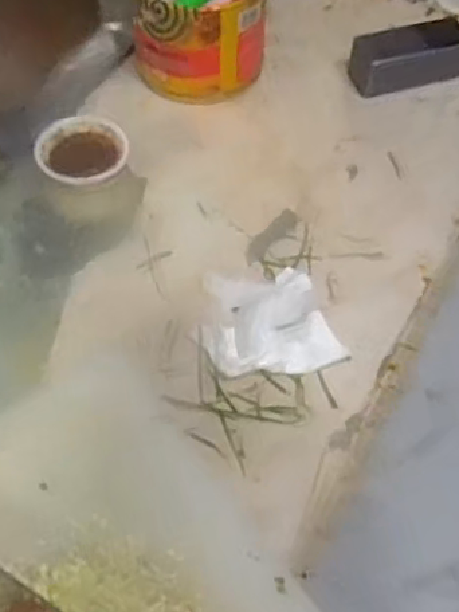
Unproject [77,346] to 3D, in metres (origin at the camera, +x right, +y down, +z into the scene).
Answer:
(-0.129, 0.035, 0.640)

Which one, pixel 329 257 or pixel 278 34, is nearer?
pixel 329 257

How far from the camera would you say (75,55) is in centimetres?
82.8

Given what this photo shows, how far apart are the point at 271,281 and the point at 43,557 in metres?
0.31

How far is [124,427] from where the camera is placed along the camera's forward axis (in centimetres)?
58.4

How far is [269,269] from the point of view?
0.70 m

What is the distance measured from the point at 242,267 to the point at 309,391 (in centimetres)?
13.8

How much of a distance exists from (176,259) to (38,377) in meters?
0.17

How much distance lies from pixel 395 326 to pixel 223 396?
166mm

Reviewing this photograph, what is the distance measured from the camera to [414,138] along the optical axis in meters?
0.81

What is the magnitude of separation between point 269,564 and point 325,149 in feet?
1.46

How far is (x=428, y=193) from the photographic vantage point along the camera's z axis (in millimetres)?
769

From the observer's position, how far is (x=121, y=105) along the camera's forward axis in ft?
2.71

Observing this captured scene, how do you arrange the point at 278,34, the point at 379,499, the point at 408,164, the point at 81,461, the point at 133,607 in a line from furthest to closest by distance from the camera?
the point at 379,499
the point at 278,34
the point at 408,164
the point at 81,461
the point at 133,607

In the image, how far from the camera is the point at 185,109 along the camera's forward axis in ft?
2.69

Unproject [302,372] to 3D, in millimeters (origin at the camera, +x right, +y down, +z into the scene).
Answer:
(61, 56, 638)

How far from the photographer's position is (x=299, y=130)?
0.81 m

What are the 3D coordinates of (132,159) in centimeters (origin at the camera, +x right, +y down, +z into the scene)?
(-9.8, -14.8, 76.6)

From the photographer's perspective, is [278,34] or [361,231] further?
[278,34]

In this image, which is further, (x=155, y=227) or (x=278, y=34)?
(x=278, y=34)

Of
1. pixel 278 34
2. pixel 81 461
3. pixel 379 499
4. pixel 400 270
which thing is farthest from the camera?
pixel 379 499

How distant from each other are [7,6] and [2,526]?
51.2 centimetres

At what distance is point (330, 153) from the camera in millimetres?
797
